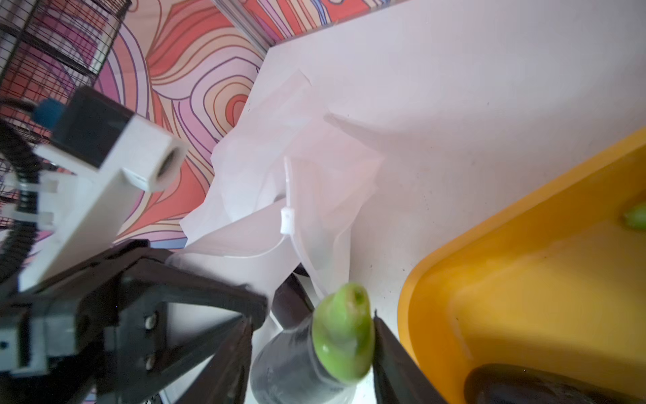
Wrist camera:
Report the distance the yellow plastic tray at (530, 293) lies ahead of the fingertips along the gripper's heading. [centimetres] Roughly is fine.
Approx. 7 centimetres

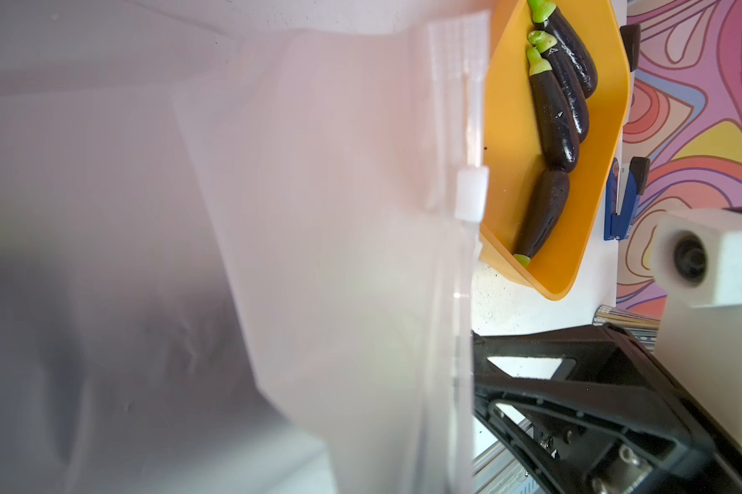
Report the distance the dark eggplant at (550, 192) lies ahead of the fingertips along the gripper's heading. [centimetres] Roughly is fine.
Approx. 30 centimetres

